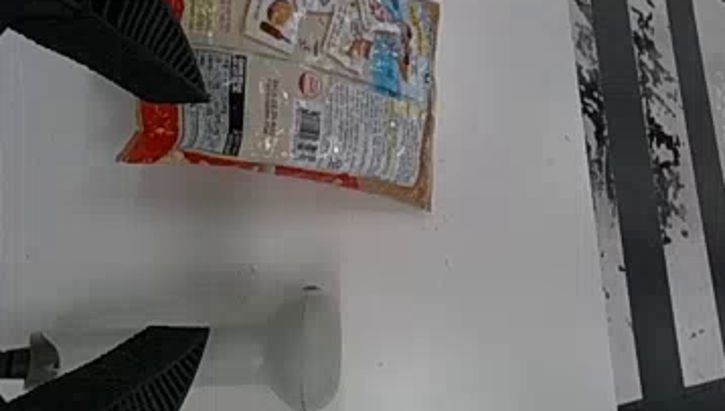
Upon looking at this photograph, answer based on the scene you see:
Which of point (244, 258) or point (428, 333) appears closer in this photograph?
point (244, 258)

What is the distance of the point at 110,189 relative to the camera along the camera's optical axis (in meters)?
0.253

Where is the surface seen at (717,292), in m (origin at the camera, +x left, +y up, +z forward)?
(-1.752, -0.430, 2.140)

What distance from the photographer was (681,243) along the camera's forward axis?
6.733 ft

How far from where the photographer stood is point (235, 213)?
0.286 meters

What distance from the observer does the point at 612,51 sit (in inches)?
80.52

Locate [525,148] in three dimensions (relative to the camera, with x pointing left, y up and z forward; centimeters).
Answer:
(-16.4, 5.7, 44.2)

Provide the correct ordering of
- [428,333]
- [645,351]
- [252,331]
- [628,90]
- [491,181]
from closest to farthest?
[252,331]
[428,333]
[491,181]
[645,351]
[628,90]

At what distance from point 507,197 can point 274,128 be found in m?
0.249

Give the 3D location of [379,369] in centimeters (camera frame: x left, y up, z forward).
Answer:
(-1.2, -11.9, 31.6)

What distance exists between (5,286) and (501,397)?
13.94 inches

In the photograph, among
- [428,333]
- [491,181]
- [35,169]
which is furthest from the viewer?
[491,181]

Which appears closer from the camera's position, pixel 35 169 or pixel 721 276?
pixel 35 169

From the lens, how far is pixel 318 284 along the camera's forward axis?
12.03 inches

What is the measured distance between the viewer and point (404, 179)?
0.323 meters

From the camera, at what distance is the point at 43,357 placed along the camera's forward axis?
216mm

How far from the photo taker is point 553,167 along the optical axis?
46.0 cm

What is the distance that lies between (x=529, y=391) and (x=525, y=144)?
0.234m

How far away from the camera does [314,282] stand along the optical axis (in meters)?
0.305

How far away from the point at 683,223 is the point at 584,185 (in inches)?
81.61

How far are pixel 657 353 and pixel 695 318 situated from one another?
0.381m

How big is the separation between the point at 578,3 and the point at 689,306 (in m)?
1.474

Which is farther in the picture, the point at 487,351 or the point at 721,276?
the point at 721,276
